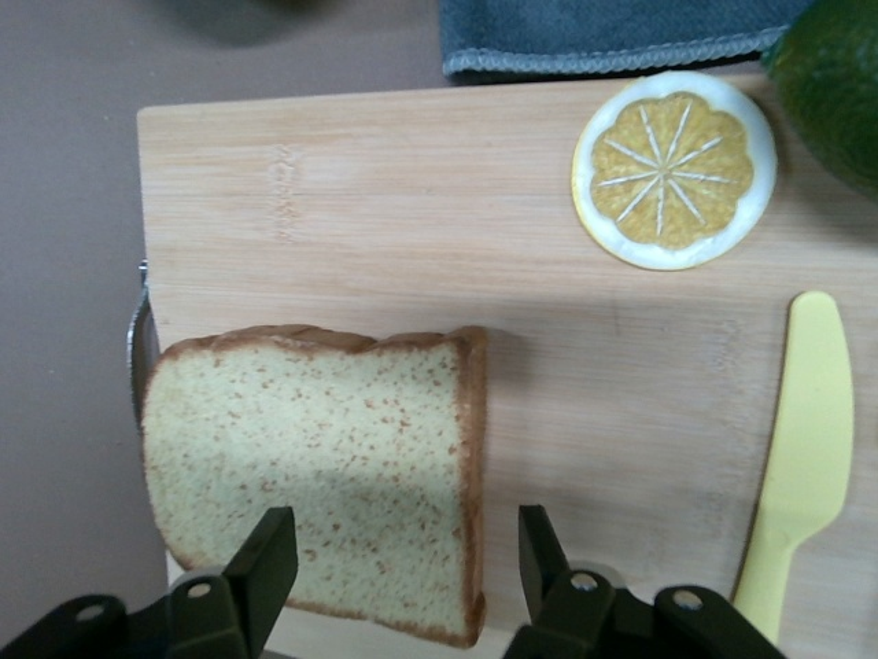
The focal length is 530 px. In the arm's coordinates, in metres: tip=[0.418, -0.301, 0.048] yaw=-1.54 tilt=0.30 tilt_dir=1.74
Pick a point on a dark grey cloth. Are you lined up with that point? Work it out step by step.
Dark grey cloth: at (535, 37)
Where the gripper would land: (430, 491)
Gap right in the image ≈ 0.031 m
Gap up in the image ≈ 0.153 m
Image right, in the arm's axes = (cos(yaw), sin(yaw)) = (cos(-1.54), sin(-1.54)) = (0.031, -1.000)
Image up, in the arm's axes = (-sin(yaw), cos(yaw)) = (1.000, 0.031)
Move = gap right × image right + gap up × image up = 0.031 × (0.031, -1.000) + 0.153 × (1.000, 0.031) = (0.154, -0.026) m
New position = tip + move = (0.418, -0.301) + (0.154, -0.026) = (0.572, -0.327) m
Length of the move = √(0.154² + (-0.026)²) = 0.156 m
Lined up (within 0.02 m)? 0.156 ≥ 0.02, so no
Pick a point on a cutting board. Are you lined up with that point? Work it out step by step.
Cutting board: at (404, 212)
Where the gripper would land: (430, 491)
Gap right in the image ≈ -0.014 m
Gap up in the image ≈ 0.097 m
Image right, in the arm's axes = (cos(yaw), sin(yaw)) = (cos(-1.54), sin(-1.54)) = (0.031, -1.000)
Image up, in the arm's axes = (-sin(yaw), cos(yaw)) = (1.000, 0.031)
Move = gap right × image right + gap up × image up = -0.014 × (0.031, -1.000) + 0.097 × (1.000, 0.031) = (0.097, 0.017) m
New position = tip + move = (0.418, -0.301) + (0.097, 0.017) = (0.515, -0.284) m
Length of the move = √(0.097² + 0.017²) = 0.098 m
Lined up (within 0.02 m)? 0.098 ≥ 0.02, so no
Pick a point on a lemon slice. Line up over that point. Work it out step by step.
Lemon slice: at (675, 161)
Where the gripper would land: (430, 491)
Gap right in the image ≈ 0.075 m
Gap up in the image ≈ 0.110 m
Image right, in the arm's axes = (cos(yaw), sin(yaw)) = (cos(-1.54), sin(-1.54)) = (0.031, -1.000)
Image up, in the arm's axes = (-sin(yaw), cos(yaw)) = (1.000, 0.031)
Move = gap right × image right + gap up × image up = 0.075 × (0.031, -1.000) + 0.110 × (1.000, 0.031) = (0.112, -0.072) m
New position = tip + move = (0.418, -0.301) + (0.112, -0.072) = (0.530, -0.373) m
Length of the move = √(0.112² + (-0.072)²) = 0.133 m
Already lined up (within 0.02 m)? 0.133 ≥ 0.02, so no
